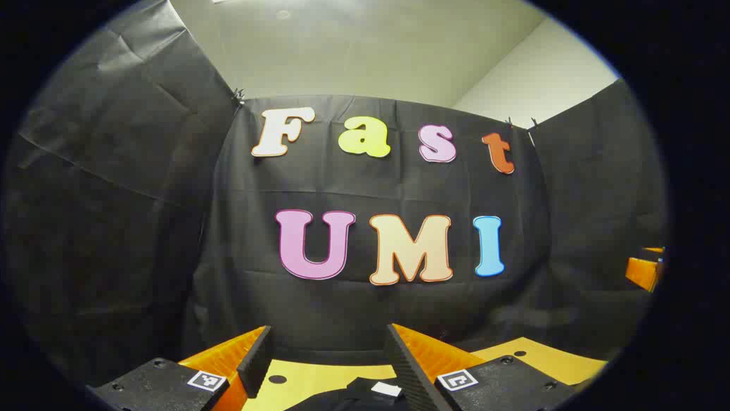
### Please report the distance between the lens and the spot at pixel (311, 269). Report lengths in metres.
0.741 metres

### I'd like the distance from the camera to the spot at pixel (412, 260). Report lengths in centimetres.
77.7 centimetres

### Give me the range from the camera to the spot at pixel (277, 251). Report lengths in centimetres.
75.3 centimetres

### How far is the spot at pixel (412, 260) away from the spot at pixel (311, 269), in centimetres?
36.8 centimetres

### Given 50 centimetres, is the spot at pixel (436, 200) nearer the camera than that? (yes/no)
No

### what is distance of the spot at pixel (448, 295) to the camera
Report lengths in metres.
0.736 metres

